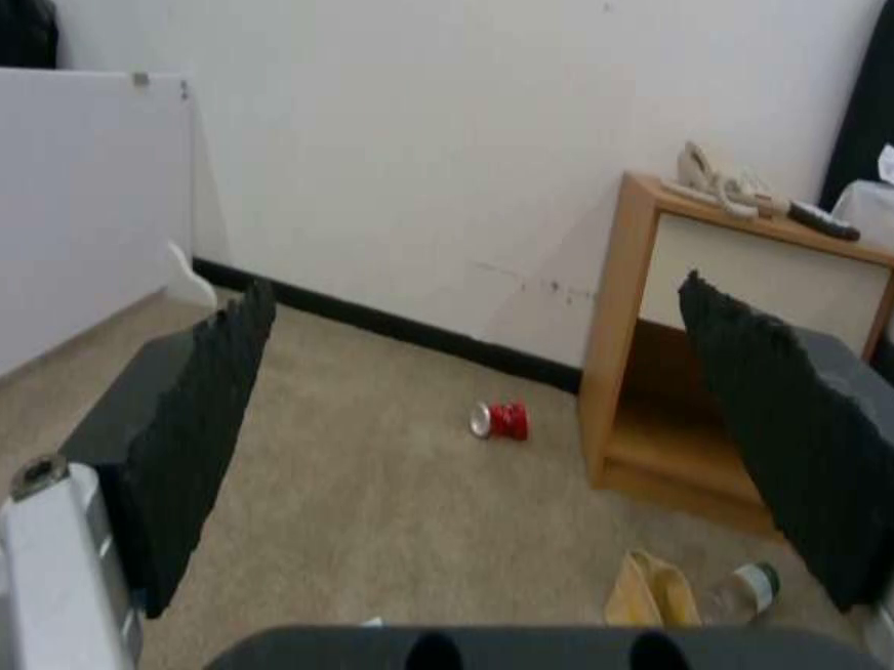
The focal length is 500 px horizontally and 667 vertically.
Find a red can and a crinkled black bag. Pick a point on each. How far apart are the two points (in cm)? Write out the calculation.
Red can: at (498, 420), depth ≈ 104.8 cm
Crinkled black bag: at (3, 17), depth ≈ 127.5 cm
Difference in the image plane ≈ 144.2 cm
Depth difference = 127.5 − 104.8 = 22.7 cm
Total distance = √(difference in the image plane² + depth difference²) = √(144.2² + 22.7²) = 146.0 cm
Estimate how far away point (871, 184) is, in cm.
96.1
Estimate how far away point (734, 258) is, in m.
0.830
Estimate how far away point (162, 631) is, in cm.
60.4
